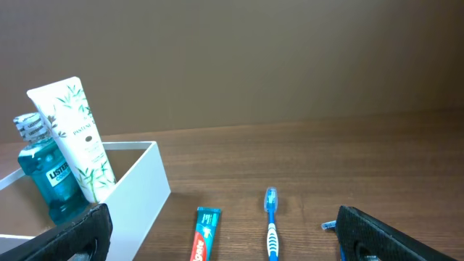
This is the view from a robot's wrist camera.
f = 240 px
> Sweeping the toothpaste tube farther from the blue mouthwash bottle at (40, 159): fingers go on which side of the toothpaste tube, right or left, in the camera view?
left
> If the camera were level and pointing due north, would the box at (138, 198) be toward the west or east?
west
> From the viewpoint of someone facing the lens, which side is the toothpaste tube on when compared to the blue mouthwash bottle at (40, 159), right or left?
left
> Working up from the photo's lower edge, would the toothpaste tube be met sooner than the blue mouthwash bottle at (40, 159)?
yes
